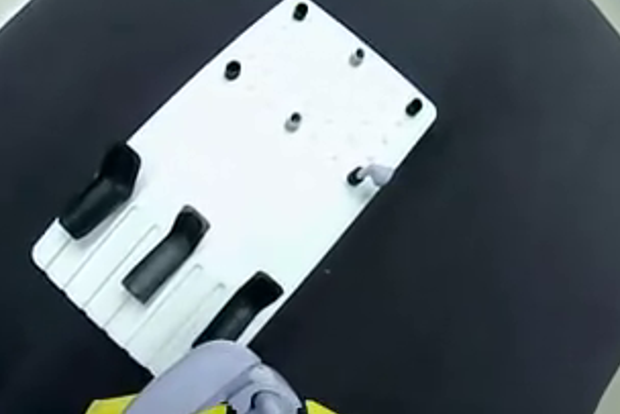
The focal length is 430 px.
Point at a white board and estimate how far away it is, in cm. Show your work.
Position in the image: (272, 190)
Opposite edges: (155, 112), (316, 262)
Size in pixels = sqrt((316 - 155)^2 + (262 - 112)^2) = 220 px
Actual size ≈ 15.9 cm
Depth = focal length * actual size / size in pixels = 430 * 15.9 / 220 = 31.1 cm
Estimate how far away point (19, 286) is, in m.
0.27
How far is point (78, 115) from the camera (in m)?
0.29
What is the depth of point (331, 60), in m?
0.32
